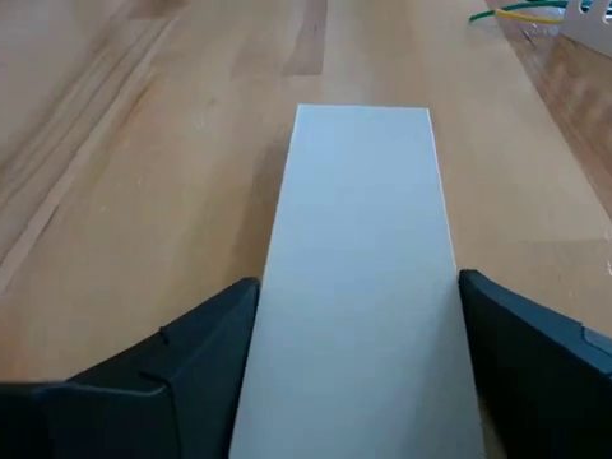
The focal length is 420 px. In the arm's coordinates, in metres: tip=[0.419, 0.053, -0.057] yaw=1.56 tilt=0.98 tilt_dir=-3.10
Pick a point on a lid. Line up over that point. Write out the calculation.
Lid: pixel (360, 242)
Going straight down, the gripper lands at: (373, 299)
Offset right in the picture ≈ -0.003 m
Offset up in the picture ≈ 0.014 m
Picture right, in the arm's axes = (cos(yaw), sin(yaw)) = (cos(1.56), sin(1.56)) = (0.011, 1.000)
Picture up, in the arm's axes = (-sin(yaw), cos(yaw)) = (-1.000, 0.011)
Move = offset right * picture right + offset up * picture up = -0.003 * (0.011, 1.000) + 0.014 * (-1.000, 0.011) = (-0.014, -0.003) m
New position = tip + move = (0.419, 0.053) + (-0.014, -0.003) = (0.405, 0.050) m
Distance to move = sqrt((-0.014)^2 + (-0.003)^2) = 0.014 m
Lined up to begin with (within 0.02 m)? 0.014 < 0.02, so yes
